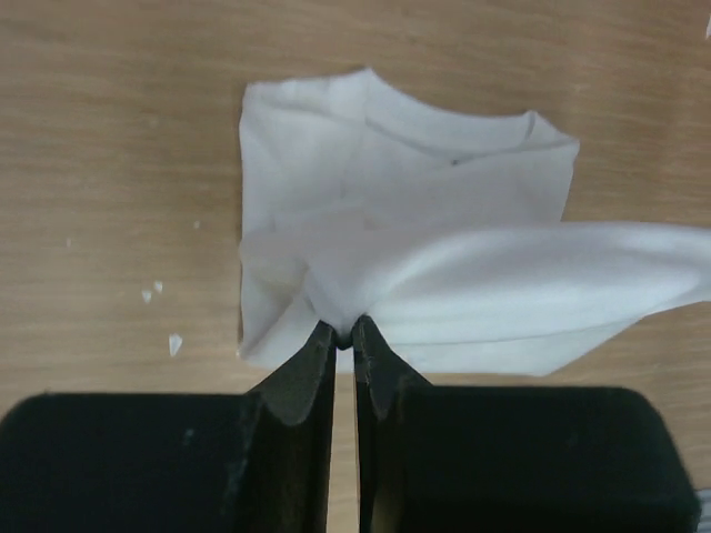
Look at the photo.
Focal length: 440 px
Operator: What's the spacing between the jaw tips and the white cloth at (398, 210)?
1. 20 centimeters
2. 35 centimeters
Robot: 1
